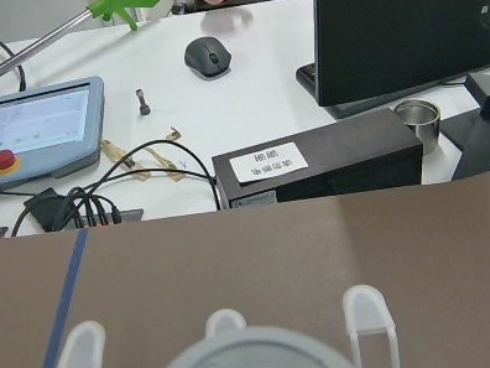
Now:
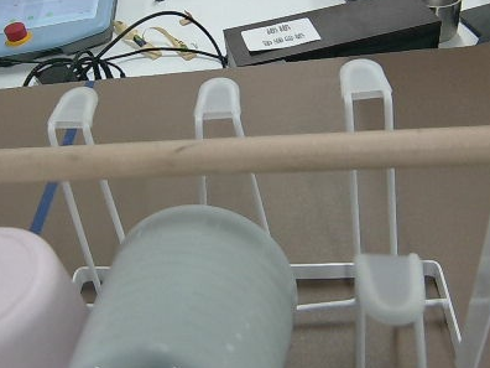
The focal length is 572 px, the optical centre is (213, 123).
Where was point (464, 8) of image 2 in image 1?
[443, 118]
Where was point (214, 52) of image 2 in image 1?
[203, 173]
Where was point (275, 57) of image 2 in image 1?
[265, 188]
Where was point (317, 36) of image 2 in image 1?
[304, 163]
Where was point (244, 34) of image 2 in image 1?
[232, 161]
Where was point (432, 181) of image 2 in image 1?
[432, 342]
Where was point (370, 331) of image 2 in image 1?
out of view
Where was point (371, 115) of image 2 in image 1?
[366, 265]
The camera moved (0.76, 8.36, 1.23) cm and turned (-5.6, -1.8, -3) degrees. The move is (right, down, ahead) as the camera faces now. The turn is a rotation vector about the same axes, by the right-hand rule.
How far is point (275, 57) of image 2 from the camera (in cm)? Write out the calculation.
In image 1: (265, 188)
Lens distortion: small
Without the rotation = (265, 188) rotated by (5.6, 1.8, 3) degrees = (281, 135)
Shift in y = 135 - 57 = 78 px
Pixels from centre = 135 - 123 = 12 px
Depth = (focal length × move down - pixels from centre × move ahead) / shift = (572 × 8.36 - 12 × 1.23) / 78 = (4781.92 - 14.76) / 78 = 4767.16 / 78 = 61.1 cm
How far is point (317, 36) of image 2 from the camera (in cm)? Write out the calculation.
In image 1: (304, 163)
Lens distortion: small
Without the rotation = (304, 163) rotated by (5.6, 1.8, 3) degrees = (322, 112)
Shift in y = 112 - 36 = 76 px
Pixels from centre = 112 - 123 = -11 px
Depth = (focal length × move down - pixels from centre × move ahead) / shift = (572 × 8.36 - (-11) × 1.23) / 76 = (4781.92 - (-13.53)) / 76 = 4795.45 / 76 = 63.1 cm
